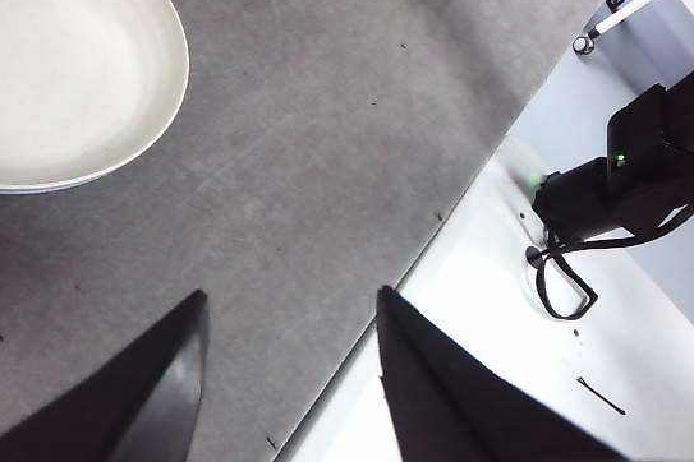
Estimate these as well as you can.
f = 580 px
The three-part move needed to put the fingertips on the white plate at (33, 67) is 14.7 centimetres to the left, 0.9 centimetres up and 22.1 centimetres forward.
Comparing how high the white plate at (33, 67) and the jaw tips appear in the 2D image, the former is higher.
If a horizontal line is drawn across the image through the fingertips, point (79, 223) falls above it.
